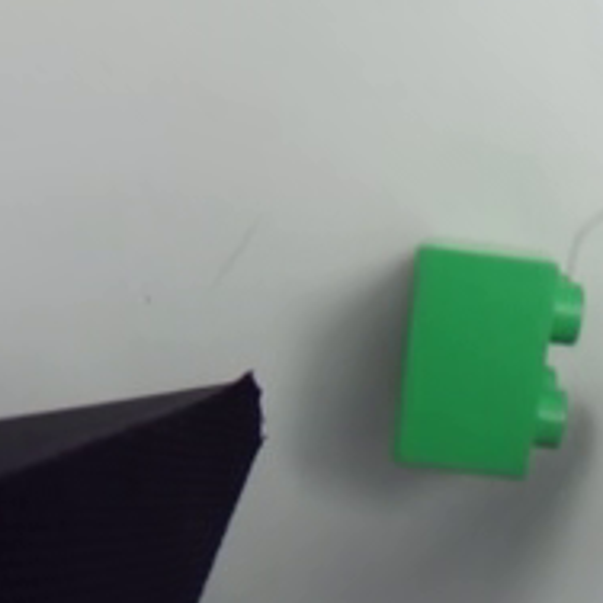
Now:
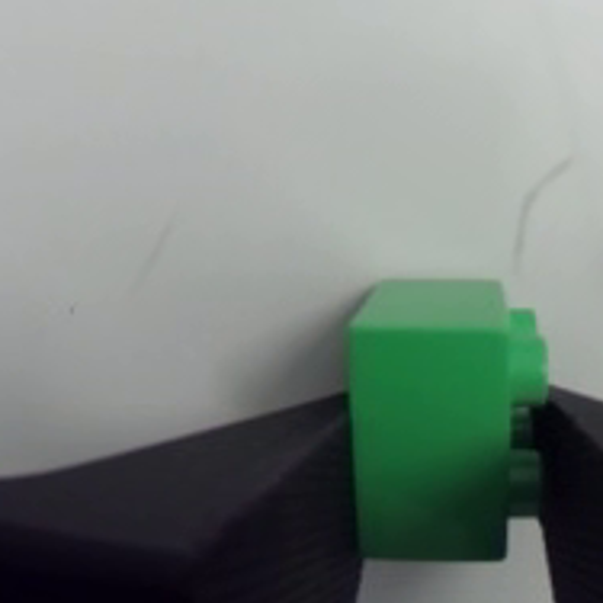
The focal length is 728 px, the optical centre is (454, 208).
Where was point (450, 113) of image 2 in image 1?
[518, 153]
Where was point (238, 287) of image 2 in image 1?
[312, 292]
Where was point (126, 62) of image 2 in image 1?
[229, 81]
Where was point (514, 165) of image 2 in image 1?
[571, 203]
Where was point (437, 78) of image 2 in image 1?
[509, 121]
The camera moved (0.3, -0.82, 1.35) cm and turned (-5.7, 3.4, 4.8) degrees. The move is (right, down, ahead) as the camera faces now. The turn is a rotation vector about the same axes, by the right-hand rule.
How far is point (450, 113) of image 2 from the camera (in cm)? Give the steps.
Same point in image 1: (518, 153)
Lens distortion: small
Corrected for the turn = (518, 153) rotated by (5.7, -3.4, -4.8) degrees = (467, 76)
Parallax in y = 76 - 113 = -37 px
Pixels from centre = 76 - 208 = -132 px
Depth = (focal length · move down - pixels from centre · move ahead) / parallax = (728 · (-0.82) - (-132) · 1.35) / (-37) = (-596.96 - (-178.2)) / (-37) = -418.76 / (-37) = 11.3 cm
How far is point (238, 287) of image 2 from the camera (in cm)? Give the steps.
Same point in image 1: (312, 292)
Lens distortion: too large to triangulate
Depth ≈ 11.7 cm
